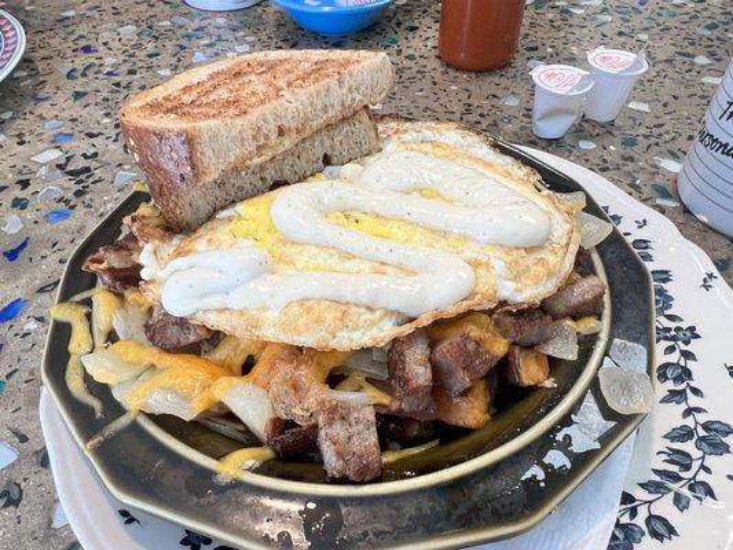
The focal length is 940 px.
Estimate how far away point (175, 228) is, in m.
0.368
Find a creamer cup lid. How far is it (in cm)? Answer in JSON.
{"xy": [561, 79], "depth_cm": 50.2}
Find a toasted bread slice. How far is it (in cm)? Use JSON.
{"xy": [246, 121], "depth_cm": 35.9}
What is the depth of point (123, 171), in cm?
50.3
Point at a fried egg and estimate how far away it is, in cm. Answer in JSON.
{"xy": [373, 245], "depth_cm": 34.2}
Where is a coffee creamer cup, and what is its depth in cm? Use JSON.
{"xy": [557, 98], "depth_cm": 49.6}
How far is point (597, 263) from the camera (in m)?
0.383
